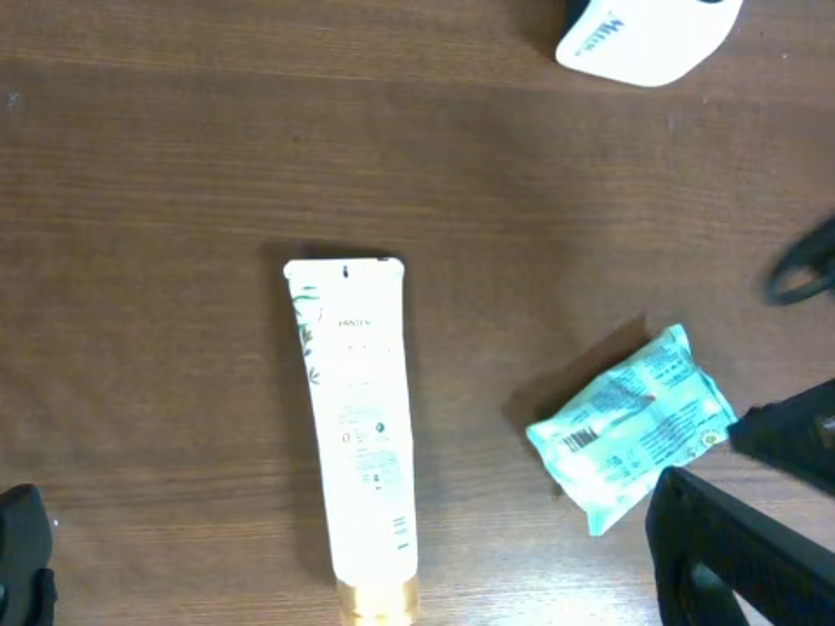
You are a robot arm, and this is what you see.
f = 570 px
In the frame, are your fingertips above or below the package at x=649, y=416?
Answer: below
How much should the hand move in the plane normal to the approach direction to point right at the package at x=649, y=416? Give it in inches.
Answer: right: 8 in; down: 6 in
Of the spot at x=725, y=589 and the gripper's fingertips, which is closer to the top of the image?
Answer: the gripper's fingertips
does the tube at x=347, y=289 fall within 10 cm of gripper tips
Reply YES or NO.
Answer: NO
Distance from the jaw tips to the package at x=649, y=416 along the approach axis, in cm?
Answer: 22 cm
